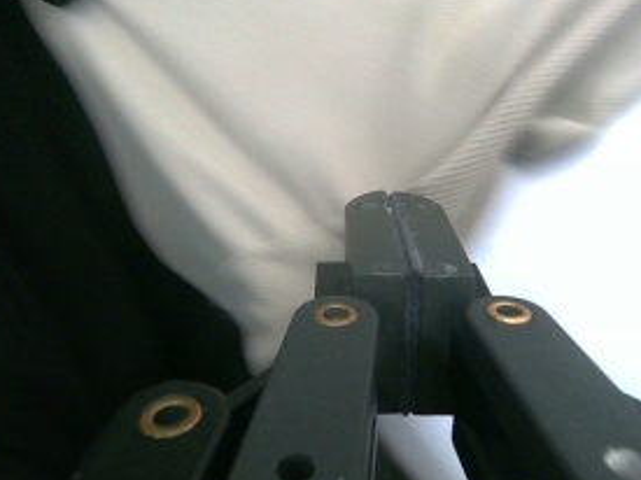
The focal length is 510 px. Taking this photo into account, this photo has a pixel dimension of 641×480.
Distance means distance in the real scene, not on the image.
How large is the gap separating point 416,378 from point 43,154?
0.697 feet

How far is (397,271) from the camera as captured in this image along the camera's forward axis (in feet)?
0.28

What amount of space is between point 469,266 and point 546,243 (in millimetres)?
63

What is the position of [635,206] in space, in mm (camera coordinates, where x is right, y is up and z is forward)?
(86, 9, 133)

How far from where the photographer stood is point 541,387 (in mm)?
60

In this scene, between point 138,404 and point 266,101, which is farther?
point 266,101

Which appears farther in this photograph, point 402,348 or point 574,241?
point 574,241

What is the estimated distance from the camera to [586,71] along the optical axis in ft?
0.43

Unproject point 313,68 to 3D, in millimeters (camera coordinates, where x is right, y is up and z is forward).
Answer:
(-2, 47, 141)

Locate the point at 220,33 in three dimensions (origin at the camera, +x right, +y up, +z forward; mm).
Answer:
(-28, 58, 144)

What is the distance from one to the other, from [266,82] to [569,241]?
94mm

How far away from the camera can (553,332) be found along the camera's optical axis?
70 millimetres

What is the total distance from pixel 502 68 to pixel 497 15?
0.01 metres

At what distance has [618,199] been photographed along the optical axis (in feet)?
0.44

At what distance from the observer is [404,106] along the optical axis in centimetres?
13.5

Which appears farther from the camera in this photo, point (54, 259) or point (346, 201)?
point (54, 259)

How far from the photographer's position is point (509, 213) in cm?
13.9

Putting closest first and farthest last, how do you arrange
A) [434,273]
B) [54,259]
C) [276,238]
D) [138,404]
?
1. [138,404]
2. [434,273]
3. [276,238]
4. [54,259]

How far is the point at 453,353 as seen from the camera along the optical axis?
8.4cm

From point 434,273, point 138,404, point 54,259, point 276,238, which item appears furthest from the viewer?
point 54,259

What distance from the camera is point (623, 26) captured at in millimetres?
126

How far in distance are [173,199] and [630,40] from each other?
12.6 centimetres

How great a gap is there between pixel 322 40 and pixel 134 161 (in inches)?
2.46
